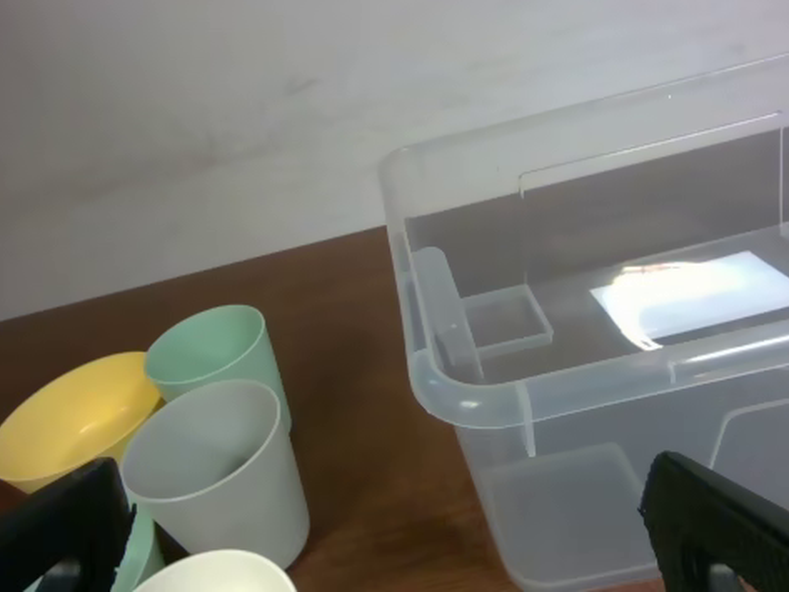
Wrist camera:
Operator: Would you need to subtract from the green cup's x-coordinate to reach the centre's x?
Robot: No.
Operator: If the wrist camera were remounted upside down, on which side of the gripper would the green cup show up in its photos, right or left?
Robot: Right.
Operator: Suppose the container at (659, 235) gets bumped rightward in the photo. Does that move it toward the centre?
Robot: No.
